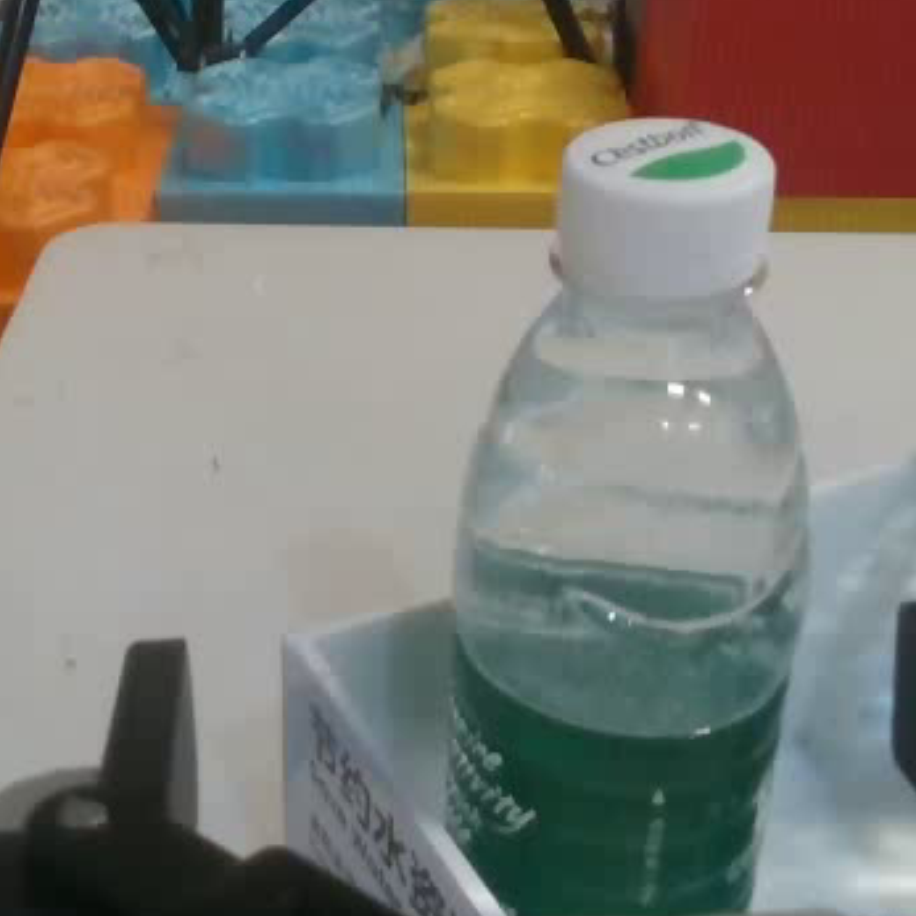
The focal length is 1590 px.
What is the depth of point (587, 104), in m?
0.965
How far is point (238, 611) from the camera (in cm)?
44.5
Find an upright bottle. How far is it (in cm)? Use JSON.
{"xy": [629, 640], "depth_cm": 25.6}
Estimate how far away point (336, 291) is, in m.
0.613
